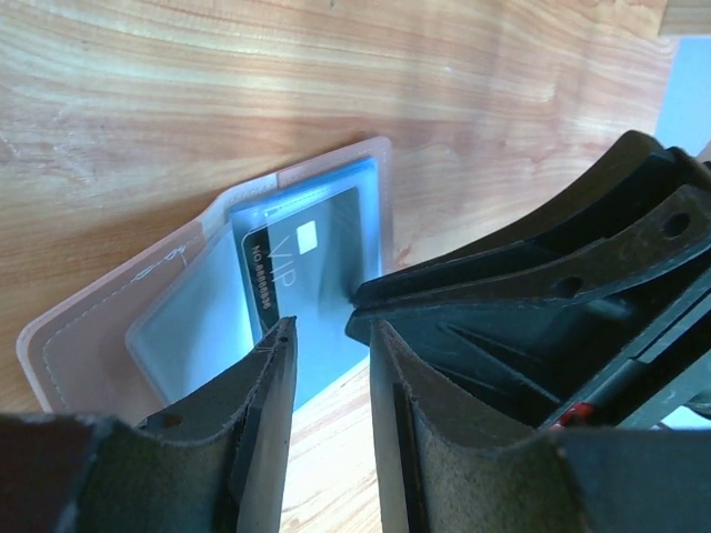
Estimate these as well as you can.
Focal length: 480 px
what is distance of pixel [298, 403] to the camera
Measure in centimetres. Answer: 20.3 cm.
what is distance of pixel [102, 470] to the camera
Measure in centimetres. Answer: 3.1 cm.
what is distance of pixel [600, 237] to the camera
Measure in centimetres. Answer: 17.3 cm.
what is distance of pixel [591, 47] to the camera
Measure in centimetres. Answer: 36.6 cm.
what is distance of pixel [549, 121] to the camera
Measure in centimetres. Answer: 34.4 cm.
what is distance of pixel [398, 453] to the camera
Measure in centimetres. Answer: 8.1 cm.
